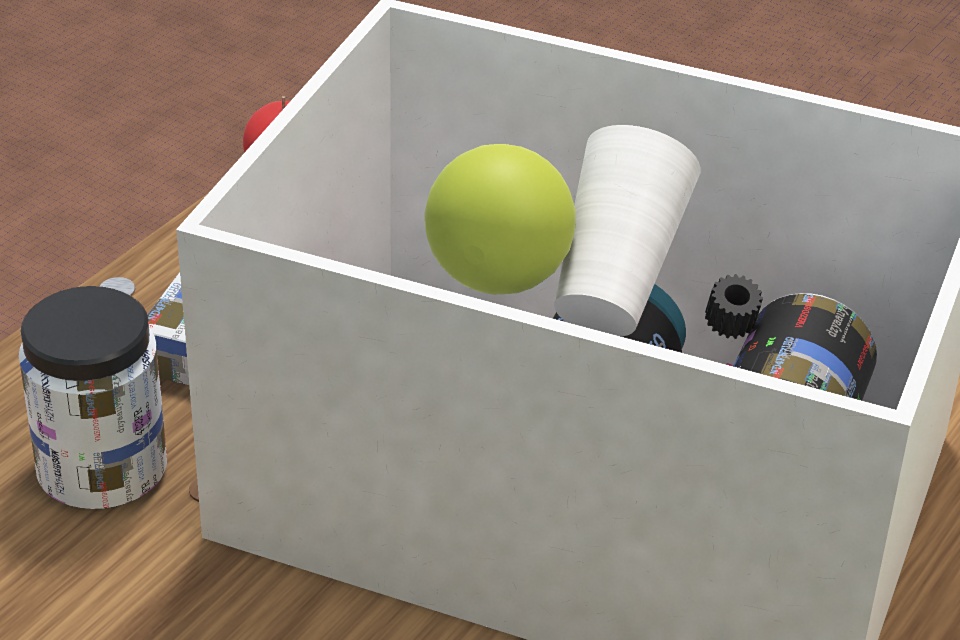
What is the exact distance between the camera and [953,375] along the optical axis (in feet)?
3.848

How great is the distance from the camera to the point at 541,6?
11.294 ft

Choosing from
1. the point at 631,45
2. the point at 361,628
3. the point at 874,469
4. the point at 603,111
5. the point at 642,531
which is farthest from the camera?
the point at 631,45

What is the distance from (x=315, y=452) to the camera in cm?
110.0

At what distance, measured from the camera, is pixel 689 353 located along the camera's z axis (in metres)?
1.292

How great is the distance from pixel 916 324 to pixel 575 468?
11.30 inches

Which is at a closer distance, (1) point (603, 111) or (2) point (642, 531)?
(2) point (642, 531)

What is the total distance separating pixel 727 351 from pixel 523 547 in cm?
25.9

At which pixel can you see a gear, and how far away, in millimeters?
(733, 306), 1151 millimeters

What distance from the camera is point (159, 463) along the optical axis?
120.3 centimetres

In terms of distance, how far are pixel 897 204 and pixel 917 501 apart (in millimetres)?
170

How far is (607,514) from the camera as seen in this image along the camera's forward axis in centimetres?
104.4

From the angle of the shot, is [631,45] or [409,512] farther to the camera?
[631,45]

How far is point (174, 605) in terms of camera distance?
113.9cm

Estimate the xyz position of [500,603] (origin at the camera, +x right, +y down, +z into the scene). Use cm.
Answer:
(1.1, 15.5, 111.4)

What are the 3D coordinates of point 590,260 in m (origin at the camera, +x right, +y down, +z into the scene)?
(0.059, -0.032, 1.090)

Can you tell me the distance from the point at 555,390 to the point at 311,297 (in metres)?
0.134

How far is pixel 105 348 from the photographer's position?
1.135 metres
